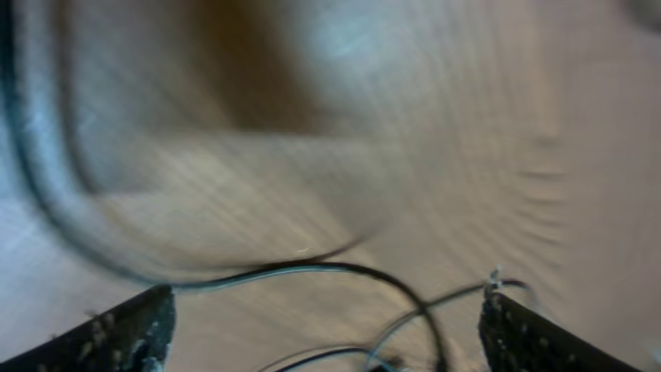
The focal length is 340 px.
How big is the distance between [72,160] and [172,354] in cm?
14.0

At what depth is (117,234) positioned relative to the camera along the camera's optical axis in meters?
0.135

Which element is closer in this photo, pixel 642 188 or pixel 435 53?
pixel 435 53

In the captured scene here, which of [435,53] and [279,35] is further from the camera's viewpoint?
[435,53]

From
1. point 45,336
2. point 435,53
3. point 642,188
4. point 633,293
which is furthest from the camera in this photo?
point 633,293

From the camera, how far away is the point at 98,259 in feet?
0.459

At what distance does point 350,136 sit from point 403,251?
0.097 m

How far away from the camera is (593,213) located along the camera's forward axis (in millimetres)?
258

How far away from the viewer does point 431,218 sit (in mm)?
195

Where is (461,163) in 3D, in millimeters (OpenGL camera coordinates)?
(67, 12, -174)

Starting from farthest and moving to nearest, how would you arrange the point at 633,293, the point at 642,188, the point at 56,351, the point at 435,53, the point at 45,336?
the point at 633,293 > the point at 642,188 > the point at 45,336 > the point at 435,53 > the point at 56,351

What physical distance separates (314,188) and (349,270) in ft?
0.234

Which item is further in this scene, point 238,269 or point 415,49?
point 238,269

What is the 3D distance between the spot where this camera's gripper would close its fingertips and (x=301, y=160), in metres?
0.065

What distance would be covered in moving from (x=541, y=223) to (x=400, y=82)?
0.590 feet

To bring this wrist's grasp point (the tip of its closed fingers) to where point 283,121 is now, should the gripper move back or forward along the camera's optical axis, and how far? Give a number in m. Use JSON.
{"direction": "forward", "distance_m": 0.032}

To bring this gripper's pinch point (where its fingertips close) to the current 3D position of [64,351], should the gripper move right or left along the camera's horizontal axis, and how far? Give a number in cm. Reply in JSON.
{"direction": "left", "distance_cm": 4.6}

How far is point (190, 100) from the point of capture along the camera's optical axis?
112 mm

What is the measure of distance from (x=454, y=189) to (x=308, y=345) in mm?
155

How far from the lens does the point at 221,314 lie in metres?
0.190

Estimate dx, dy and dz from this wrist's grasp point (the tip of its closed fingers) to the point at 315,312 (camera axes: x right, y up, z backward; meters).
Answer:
(-0.010, -0.049, -0.124)

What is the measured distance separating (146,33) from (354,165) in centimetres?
9.2

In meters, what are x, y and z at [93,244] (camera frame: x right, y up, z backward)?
(-0.096, -0.023, -0.134)

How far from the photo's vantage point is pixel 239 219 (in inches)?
5.92

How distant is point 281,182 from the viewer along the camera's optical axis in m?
0.145

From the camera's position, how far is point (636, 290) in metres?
0.434

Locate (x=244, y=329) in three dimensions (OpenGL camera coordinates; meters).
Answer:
(-0.054, -0.088, -0.206)
